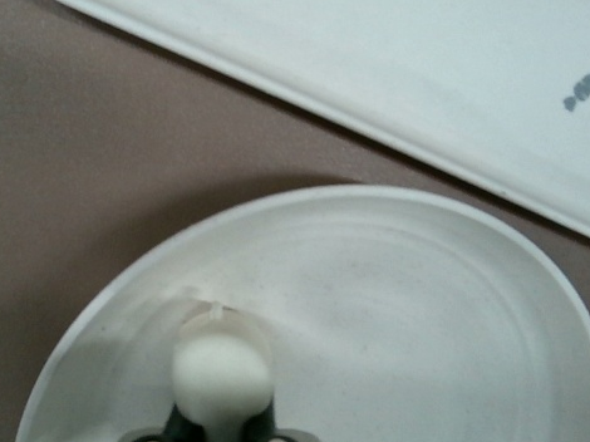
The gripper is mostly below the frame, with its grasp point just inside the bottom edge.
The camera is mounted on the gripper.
(1) Where's the plate near (x=441, y=315) relative to you, gripper frame, all three ways?
Solution: Right: 7.4 cm / up: 3.8 cm / forward: 0.5 cm
(2) Quick sanity check: is the bun near (x=221, y=373) closer than 9 cm to the end effector tips?
Solution: Yes
